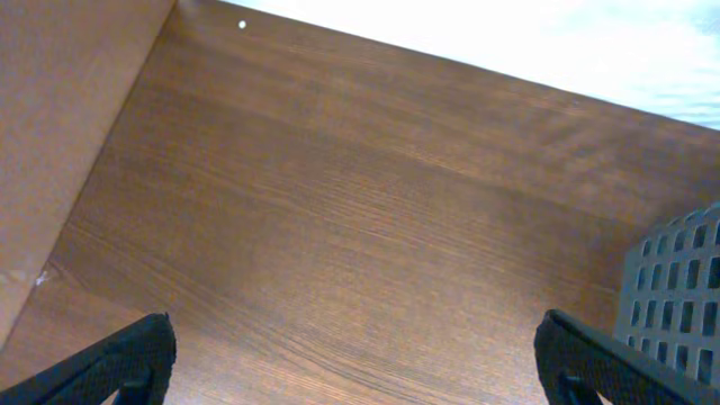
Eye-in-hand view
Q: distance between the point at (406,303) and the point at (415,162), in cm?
16.9 centimetres

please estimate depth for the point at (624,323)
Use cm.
37.7 centimetres

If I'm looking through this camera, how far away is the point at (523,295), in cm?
41.3 centimetres

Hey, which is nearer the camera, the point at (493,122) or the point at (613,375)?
the point at (613,375)

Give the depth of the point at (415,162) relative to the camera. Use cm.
45.3 centimetres

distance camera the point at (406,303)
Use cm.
41.6 centimetres

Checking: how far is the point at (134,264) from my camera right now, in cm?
43.9 centimetres

